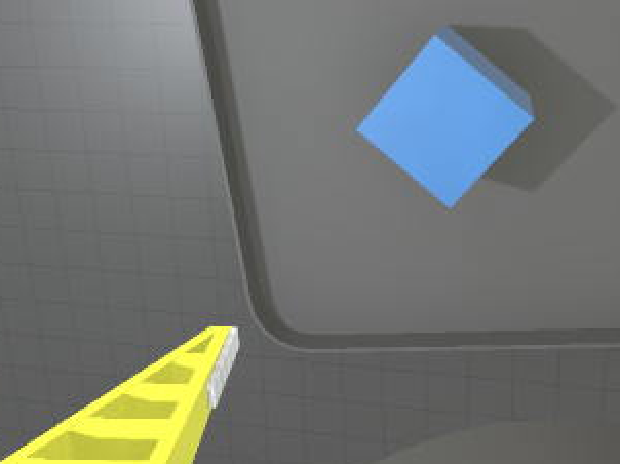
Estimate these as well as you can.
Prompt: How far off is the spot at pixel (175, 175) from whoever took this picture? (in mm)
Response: Estimated at 372 mm.

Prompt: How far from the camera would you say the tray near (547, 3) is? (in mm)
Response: 276 mm or so.

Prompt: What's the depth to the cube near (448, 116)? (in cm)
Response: Depth: 25.8 cm.

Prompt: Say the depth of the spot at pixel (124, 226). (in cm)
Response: 39.5 cm or so.

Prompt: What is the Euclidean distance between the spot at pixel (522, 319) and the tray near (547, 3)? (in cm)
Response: Best guess: 16.6 cm.

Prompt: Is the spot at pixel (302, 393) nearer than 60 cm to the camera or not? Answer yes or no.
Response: Yes

